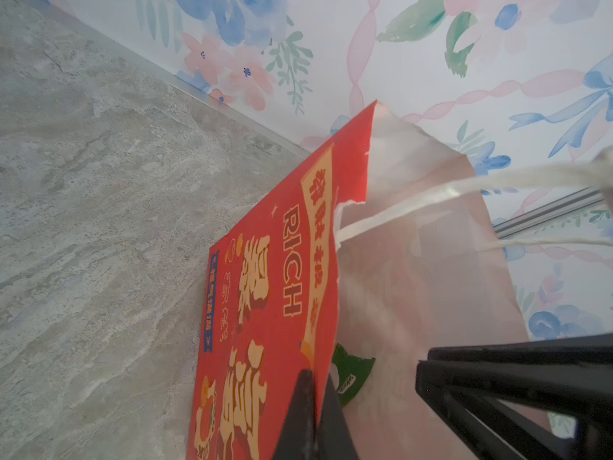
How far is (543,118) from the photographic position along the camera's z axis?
451 mm

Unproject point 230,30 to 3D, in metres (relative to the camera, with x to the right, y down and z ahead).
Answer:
(-0.110, -0.269, 0.385)

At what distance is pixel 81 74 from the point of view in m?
0.346

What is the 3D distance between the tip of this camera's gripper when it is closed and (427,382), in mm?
66

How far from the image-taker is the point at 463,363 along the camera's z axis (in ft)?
0.373

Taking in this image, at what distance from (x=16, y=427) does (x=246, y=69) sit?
0.465 metres

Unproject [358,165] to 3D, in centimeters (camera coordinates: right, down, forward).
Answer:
(2.1, -2.4, 10.5)

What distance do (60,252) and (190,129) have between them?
22.1cm

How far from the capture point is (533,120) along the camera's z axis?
0.456 metres

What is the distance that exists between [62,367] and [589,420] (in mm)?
351

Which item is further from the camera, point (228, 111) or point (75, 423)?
point (228, 111)

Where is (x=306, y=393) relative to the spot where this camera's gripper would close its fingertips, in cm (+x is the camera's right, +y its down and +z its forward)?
(-0.3, -0.6, -1.4)

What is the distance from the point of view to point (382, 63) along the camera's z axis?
0.403m

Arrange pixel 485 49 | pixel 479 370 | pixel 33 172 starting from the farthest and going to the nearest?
1. pixel 485 49
2. pixel 33 172
3. pixel 479 370

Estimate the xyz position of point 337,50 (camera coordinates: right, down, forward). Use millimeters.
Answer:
(48, -254, 394)

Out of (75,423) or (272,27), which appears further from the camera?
(272,27)

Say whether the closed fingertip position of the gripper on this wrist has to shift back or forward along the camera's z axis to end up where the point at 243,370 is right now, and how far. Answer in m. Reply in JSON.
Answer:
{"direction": "forward", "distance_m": 0.059}

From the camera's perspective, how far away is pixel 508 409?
121 mm

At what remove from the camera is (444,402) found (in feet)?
0.378

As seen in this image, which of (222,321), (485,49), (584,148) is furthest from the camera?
(584,148)

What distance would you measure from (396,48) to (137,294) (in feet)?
1.514

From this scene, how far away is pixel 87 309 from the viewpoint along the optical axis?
260 millimetres

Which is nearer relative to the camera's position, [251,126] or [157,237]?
[157,237]

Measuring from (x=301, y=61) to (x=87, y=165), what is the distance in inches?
12.57

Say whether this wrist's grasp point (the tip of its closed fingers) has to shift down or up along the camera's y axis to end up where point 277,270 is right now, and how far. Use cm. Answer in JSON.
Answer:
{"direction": "up", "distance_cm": 3.3}

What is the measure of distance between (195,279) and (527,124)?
24.25 inches

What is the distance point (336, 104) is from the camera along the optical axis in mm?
464
